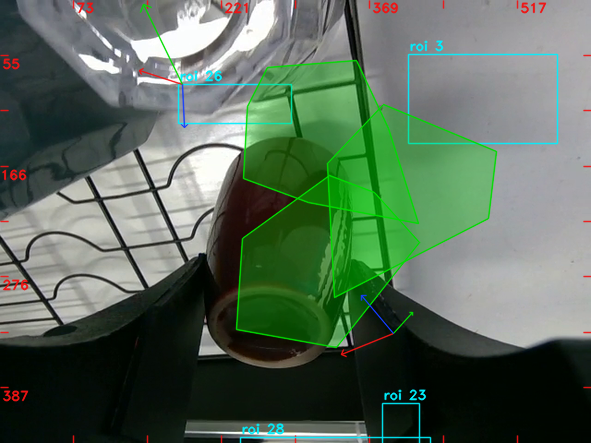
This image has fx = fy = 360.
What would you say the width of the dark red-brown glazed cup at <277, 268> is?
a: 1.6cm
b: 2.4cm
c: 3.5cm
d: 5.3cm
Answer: d
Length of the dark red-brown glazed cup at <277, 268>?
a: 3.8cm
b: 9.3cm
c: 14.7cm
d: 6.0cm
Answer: b
